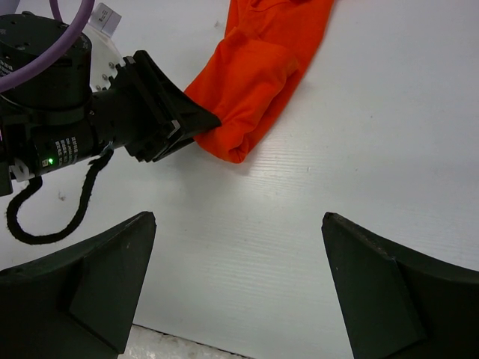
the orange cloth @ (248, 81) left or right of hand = Right.
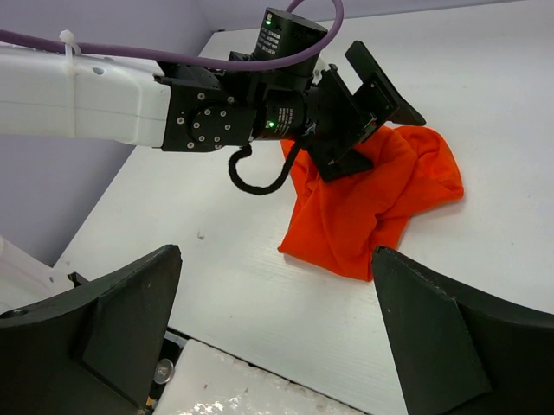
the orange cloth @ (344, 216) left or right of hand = Right.
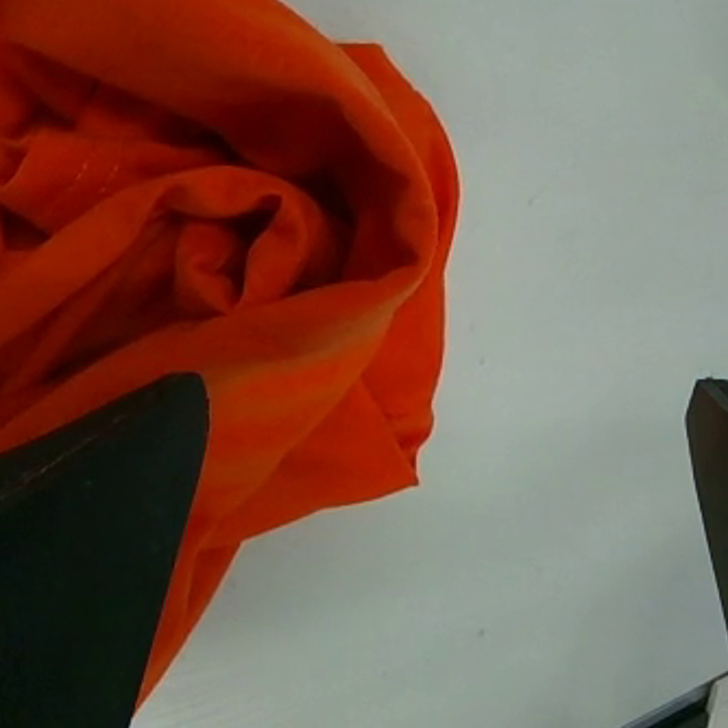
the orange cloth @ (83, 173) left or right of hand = Left.
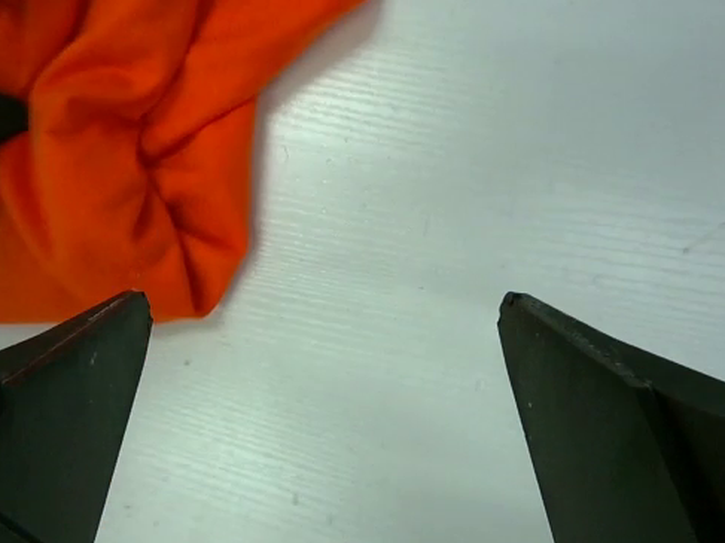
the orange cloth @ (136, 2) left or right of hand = Left.
